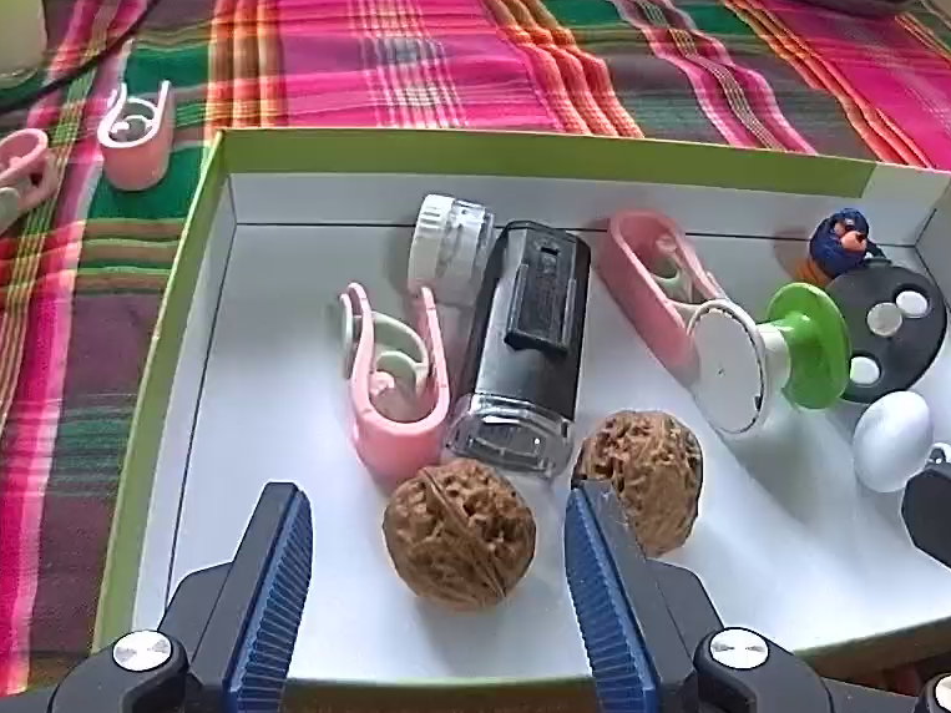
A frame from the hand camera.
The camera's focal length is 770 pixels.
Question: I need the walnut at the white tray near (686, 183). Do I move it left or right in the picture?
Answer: right

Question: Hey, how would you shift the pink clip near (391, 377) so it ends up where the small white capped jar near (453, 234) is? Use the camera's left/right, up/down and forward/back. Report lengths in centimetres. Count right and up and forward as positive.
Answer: 1.4, 3.4, 1.6

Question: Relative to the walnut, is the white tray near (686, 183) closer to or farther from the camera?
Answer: farther

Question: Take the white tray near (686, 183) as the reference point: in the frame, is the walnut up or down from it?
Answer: down

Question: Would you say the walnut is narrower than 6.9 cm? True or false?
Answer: true

